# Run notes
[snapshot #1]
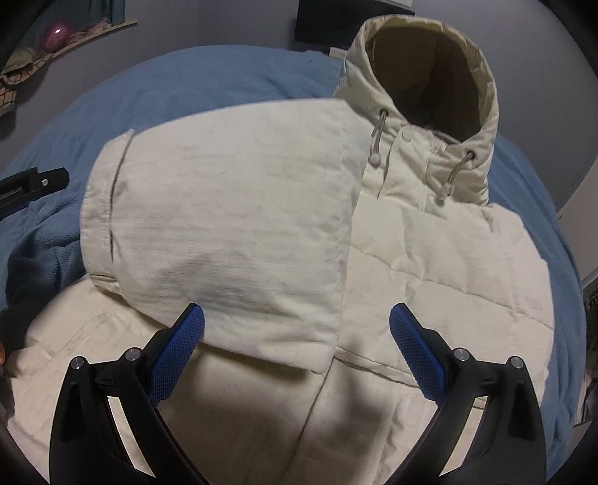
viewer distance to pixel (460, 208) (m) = 0.239
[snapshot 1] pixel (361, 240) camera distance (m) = 0.189
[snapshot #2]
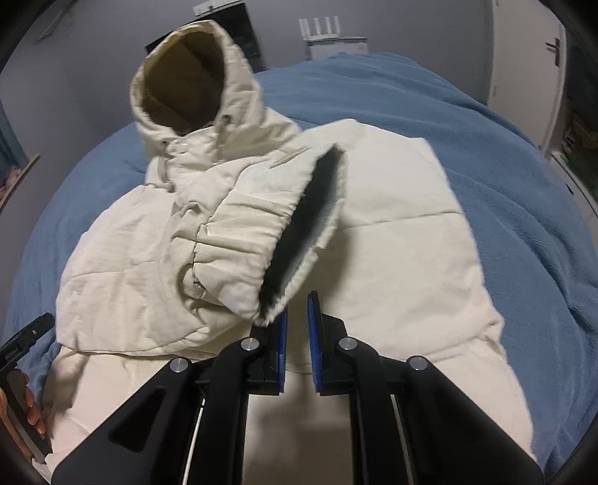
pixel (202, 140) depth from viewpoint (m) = 0.278
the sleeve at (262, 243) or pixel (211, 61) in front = sleeve at (262, 243)
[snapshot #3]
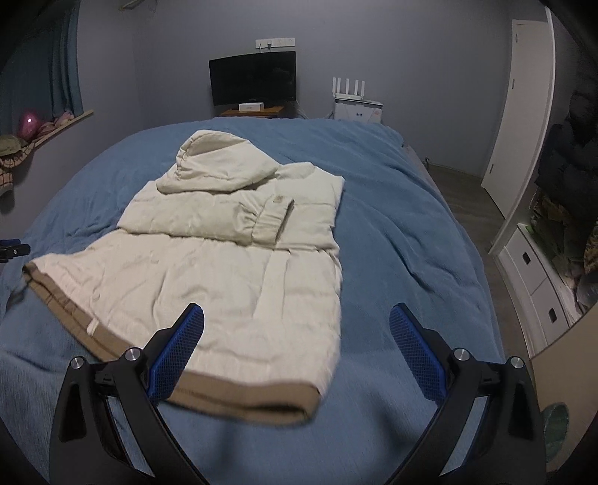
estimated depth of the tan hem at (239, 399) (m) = 0.147
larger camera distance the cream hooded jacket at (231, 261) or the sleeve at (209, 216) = sleeve
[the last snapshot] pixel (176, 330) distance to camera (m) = 0.083
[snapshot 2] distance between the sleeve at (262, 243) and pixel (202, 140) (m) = 0.264
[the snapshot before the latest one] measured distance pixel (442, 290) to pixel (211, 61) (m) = 0.461
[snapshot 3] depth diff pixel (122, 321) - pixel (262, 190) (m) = -0.330
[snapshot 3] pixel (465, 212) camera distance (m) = 1.487
